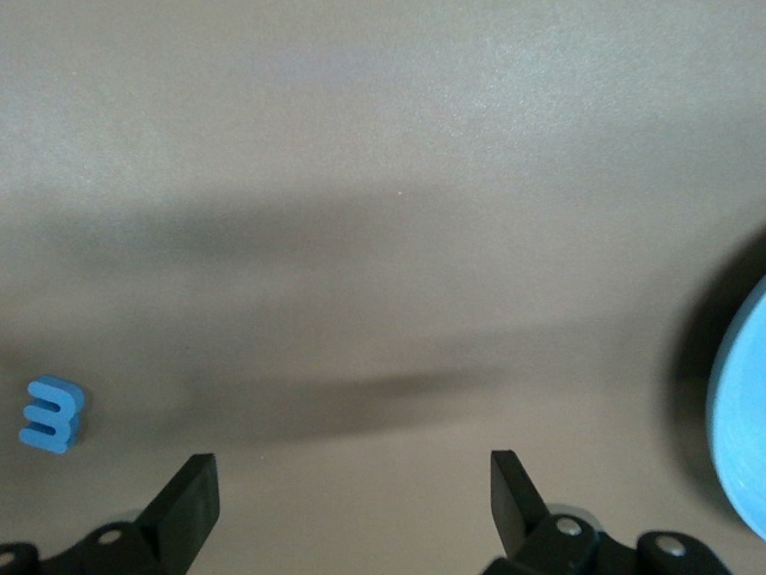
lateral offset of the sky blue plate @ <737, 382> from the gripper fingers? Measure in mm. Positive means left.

-173

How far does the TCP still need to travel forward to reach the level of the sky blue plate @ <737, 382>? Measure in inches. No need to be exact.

2

